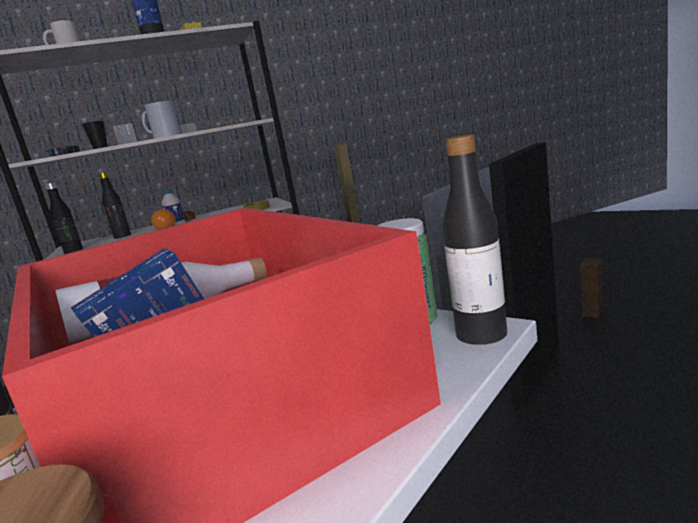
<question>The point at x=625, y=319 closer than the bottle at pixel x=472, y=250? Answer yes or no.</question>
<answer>no</answer>
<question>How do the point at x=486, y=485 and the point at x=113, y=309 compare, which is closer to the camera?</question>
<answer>the point at x=113, y=309</answer>
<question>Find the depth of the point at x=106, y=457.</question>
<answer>302 millimeters</answer>
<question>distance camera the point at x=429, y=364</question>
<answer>443 millimeters</answer>
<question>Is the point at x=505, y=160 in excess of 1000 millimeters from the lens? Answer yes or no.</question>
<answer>yes</answer>
